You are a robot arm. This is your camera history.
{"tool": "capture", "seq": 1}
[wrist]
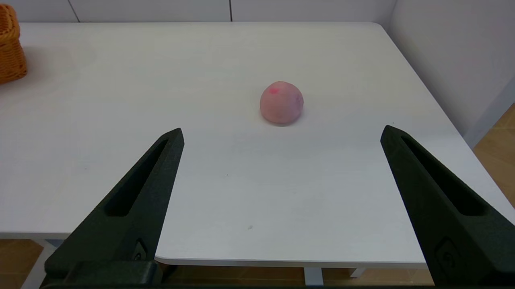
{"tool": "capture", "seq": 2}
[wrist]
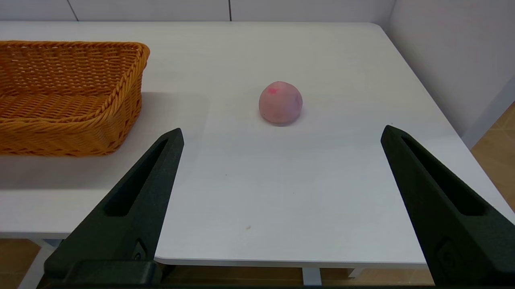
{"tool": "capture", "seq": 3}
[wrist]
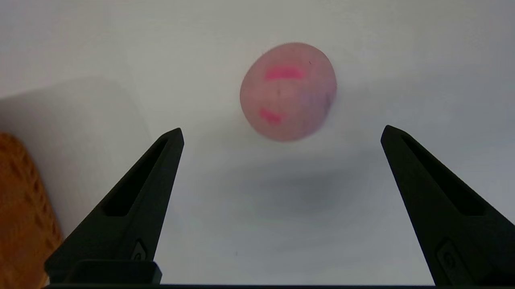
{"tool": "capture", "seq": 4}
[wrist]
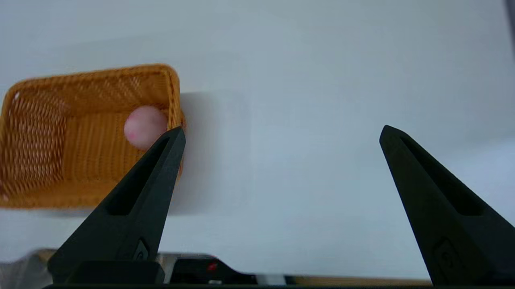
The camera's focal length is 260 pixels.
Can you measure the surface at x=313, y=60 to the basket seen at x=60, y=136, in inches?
17.7 in
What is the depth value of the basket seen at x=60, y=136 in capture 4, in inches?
17.6 in
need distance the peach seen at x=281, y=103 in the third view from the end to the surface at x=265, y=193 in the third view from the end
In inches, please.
5.0 in
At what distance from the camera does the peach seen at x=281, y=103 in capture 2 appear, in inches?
13.8 in
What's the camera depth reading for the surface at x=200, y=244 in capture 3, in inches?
9.6 in
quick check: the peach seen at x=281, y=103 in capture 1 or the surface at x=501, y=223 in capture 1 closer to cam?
the surface at x=501, y=223 in capture 1
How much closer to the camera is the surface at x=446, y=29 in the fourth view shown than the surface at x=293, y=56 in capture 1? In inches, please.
4.8 in
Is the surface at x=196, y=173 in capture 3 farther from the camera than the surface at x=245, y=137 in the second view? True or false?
false
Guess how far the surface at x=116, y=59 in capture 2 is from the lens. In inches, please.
15.0 in
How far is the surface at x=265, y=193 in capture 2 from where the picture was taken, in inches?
11.3 in
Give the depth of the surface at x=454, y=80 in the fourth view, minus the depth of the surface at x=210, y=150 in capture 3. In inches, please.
5.6 in
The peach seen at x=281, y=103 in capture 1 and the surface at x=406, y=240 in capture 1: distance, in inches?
8.3 in
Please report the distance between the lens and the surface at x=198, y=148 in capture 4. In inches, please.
16.4 in
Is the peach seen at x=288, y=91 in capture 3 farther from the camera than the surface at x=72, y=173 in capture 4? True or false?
false
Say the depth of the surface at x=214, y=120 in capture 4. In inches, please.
16.6 in
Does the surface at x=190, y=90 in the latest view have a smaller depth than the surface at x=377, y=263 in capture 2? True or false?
false
